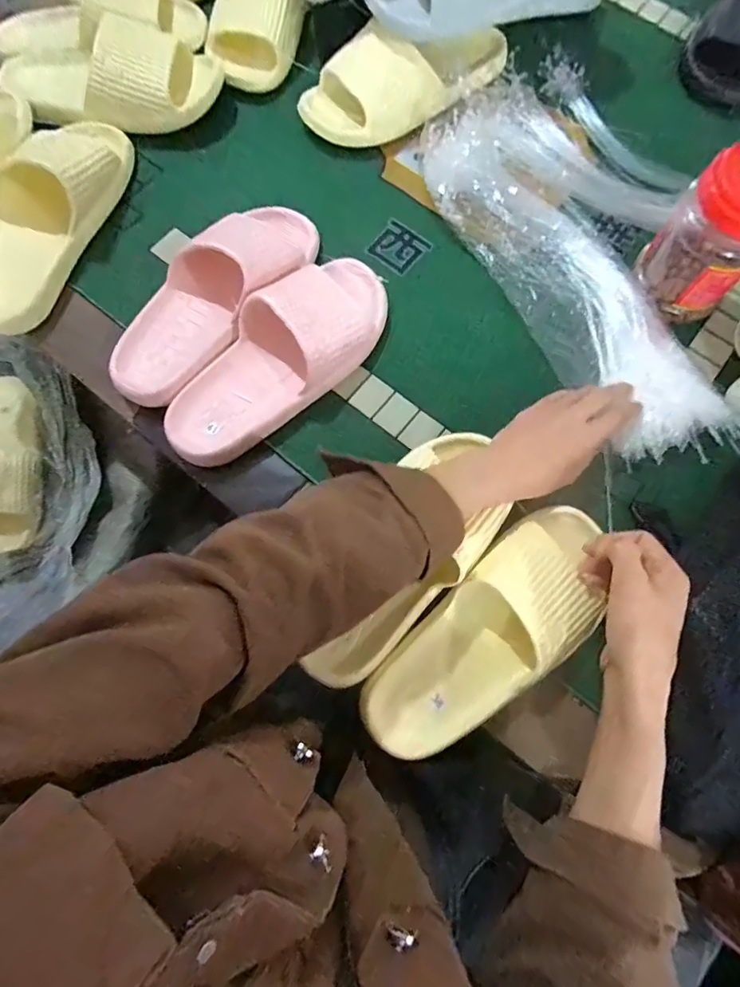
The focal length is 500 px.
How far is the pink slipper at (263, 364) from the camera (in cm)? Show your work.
Edges: (167, 439), (379, 279)
True span across the line of sight: about 24.9 cm
Span in pixels = sqrt((379 - 167)^2 + (439 - 279)^2) = 266 px
Distance from the camera = focal length * true span / span in pixels = 500 * 24.9 / 266 = 46.8 cm
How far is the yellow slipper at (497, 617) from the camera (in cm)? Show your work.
Edges: (600, 530), (381, 749)
True span across the line of sight: about 25.1 cm
Span in pixels = sqrt((600 - 381)^2 + (749 - 530)^2) = 310 px
Distance from the camera = focal length * true span / span in pixels = 500 * 25.1 / 310 = 40.5 cm
